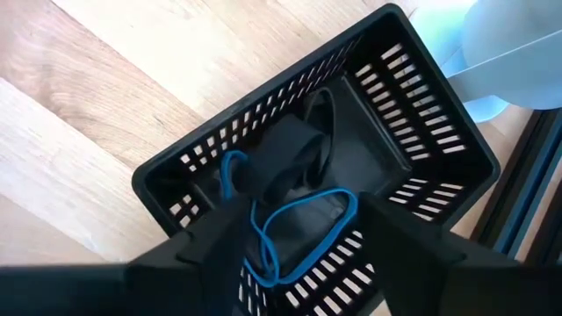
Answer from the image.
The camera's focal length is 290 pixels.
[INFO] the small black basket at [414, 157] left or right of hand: right
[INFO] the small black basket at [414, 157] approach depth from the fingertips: 3.4 in
